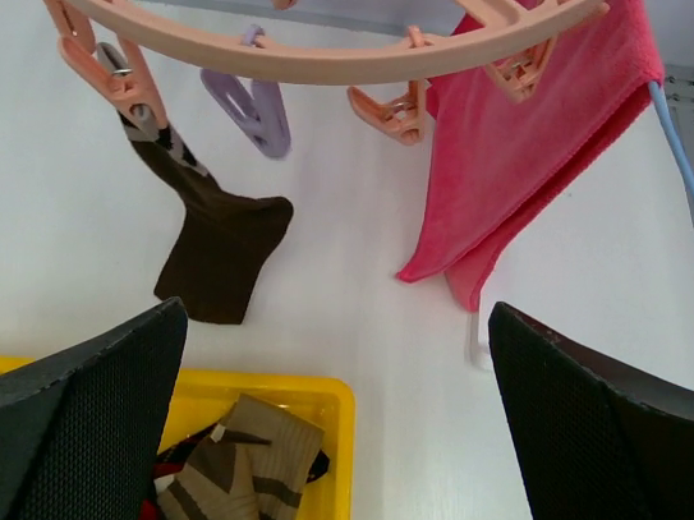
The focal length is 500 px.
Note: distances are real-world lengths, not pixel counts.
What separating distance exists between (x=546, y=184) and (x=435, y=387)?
0.230m

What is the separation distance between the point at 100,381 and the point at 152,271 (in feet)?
1.292

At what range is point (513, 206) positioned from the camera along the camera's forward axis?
1.045ft

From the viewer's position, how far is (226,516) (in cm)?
35.4

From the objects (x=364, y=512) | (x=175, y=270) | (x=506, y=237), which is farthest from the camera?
(x=175, y=270)

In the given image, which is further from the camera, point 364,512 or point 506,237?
point 364,512

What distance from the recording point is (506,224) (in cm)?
34.1

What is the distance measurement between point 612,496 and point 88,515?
0.094m

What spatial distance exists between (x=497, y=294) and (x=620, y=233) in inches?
6.87

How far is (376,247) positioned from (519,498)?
0.842 ft

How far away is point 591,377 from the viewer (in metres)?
0.090

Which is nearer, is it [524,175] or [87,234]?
[524,175]

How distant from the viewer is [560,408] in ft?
0.333

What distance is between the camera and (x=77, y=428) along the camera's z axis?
0.294ft

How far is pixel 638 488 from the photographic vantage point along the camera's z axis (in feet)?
0.246

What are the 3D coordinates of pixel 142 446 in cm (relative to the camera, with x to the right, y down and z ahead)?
(-4.8, 4.4, 11.8)

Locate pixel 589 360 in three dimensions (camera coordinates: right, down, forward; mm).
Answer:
(48, 20, 99)

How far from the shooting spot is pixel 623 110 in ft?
0.733

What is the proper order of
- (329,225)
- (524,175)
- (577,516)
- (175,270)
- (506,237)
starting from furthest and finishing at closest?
1. (329,225)
2. (175,270)
3. (506,237)
4. (524,175)
5. (577,516)

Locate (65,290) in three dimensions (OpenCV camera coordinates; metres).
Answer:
(-0.257, 0.028, 0.453)

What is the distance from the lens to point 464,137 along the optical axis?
0.510m

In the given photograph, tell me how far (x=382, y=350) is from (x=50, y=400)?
0.393m

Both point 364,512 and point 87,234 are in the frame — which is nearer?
point 364,512
